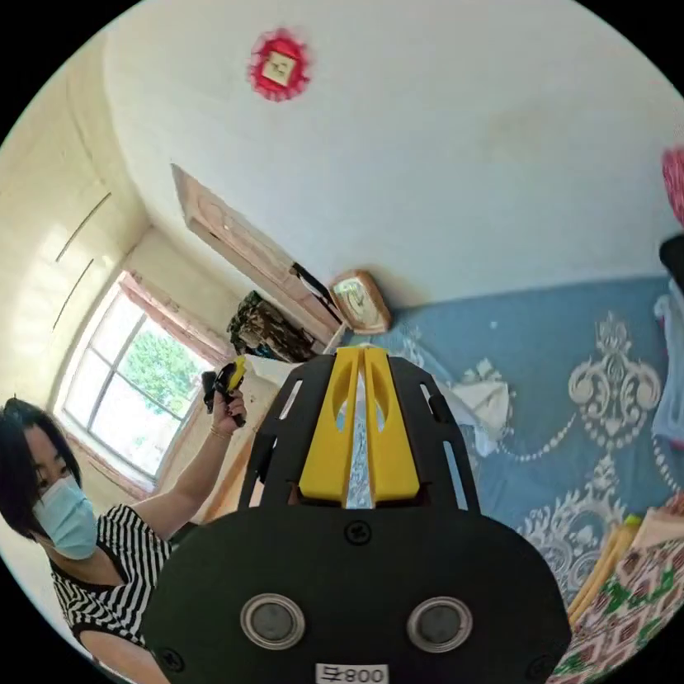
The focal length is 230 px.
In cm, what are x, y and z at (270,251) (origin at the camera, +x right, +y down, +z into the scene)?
(-54.4, -68.2, 164.5)

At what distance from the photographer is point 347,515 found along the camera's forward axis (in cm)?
4.6

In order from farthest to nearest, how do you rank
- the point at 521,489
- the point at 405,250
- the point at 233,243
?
1. the point at 233,243
2. the point at 405,250
3. the point at 521,489

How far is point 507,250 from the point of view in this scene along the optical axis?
561 millimetres

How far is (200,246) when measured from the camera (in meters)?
2.36

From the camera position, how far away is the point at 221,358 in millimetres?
3034

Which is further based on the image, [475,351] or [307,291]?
[307,291]

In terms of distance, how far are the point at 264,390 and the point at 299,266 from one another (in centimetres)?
244.8

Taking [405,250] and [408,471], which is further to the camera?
[405,250]

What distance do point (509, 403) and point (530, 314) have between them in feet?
0.95

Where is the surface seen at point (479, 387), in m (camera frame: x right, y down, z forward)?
(0.380, 0.122, 0.562)

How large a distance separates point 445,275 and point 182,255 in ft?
11.72

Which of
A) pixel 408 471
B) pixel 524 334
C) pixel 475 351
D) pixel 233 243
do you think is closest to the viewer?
pixel 408 471

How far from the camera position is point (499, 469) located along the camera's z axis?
0.39m

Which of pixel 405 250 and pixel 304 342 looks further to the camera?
pixel 304 342

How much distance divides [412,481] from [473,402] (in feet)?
1.99

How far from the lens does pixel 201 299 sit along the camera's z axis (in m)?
2.99

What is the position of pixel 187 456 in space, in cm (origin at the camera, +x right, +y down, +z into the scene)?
(-240.7, 169.5, 285.8)

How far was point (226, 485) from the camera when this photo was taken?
3.05 meters

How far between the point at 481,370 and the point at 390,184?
63.4cm

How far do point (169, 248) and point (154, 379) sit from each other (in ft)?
6.28

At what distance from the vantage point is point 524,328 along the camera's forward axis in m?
0.54

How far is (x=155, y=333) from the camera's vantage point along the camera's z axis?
9.217 ft
